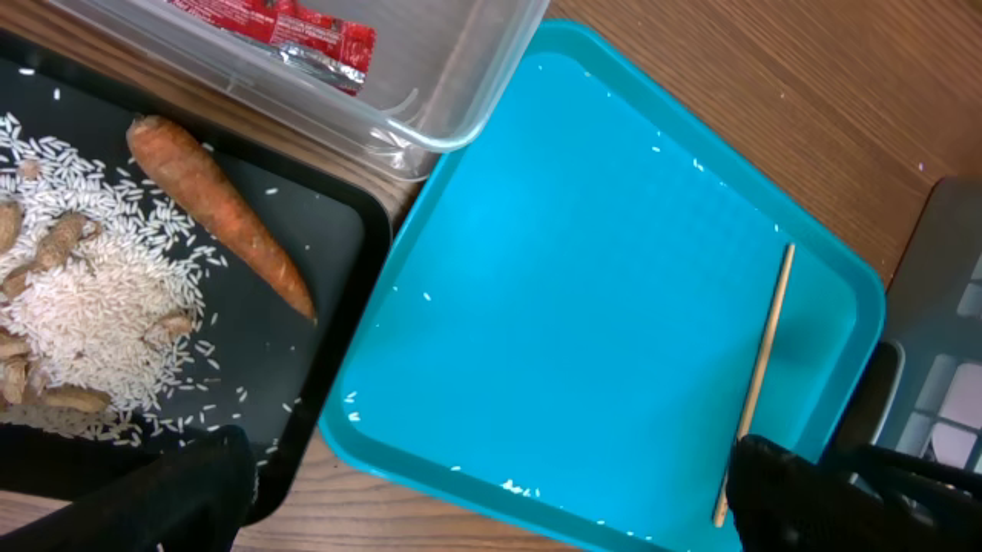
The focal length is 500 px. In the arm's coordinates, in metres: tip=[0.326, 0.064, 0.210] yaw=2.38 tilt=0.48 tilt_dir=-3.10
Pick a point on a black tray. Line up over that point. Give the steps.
Black tray: at (281, 353)
Where the gripper would land: (371, 295)
Gap right in the image ~ -0.050 m
Gap up in the image ~ -0.033 m
Image right, in the arm's axes = (cos(yaw), sin(yaw)) = (cos(2.38), sin(2.38)) = (-0.724, 0.690)
Image up, in the arm's axes = (-sin(yaw), cos(yaw)) = (-0.690, -0.724)
Move = gap right * image right + gap up * image up = -0.050 * (-0.724, 0.690) + (-0.033) * (-0.690, -0.724) = (0.059, -0.011) m
New position = tip + move = (0.326, 0.064) + (0.059, -0.011) = (0.385, 0.053) m
Length of the move = sqrt(0.059**2 + (-0.011)**2) = 0.060 m
Lined up already (within 0.02 m)? 0.060 >= 0.02, so no
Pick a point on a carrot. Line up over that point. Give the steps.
Carrot: at (175, 161)
Where the gripper would land: (371, 295)
Gap right in the image ~ -0.091 m
Gap up in the image ~ 0.069 m
Image right, in the arm's axes = (cos(yaw), sin(yaw)) = (cos(2.38), sin(2.38)) = (-0.724, 0.690)
Image up, in the arm's axes = (-sin(yaw), cos(yaw)) = (-0.690, -0.724)
Move = gap right * image right + gap up * image up = -0.091 * (-0.724, 0.690) + 0.069 * (-0.690, -0.724) = (0.018, -0.113) m
New position = tip + move = (0.326, 0.064) + (0.018, -0.113) = (0.344, -0.049) m
Length of the move = sqrt(0.018**2 + (-0.113)**2) = 0.114 m
Lined up already (within 0.02 m)? 0.114 >= 0.02, so no
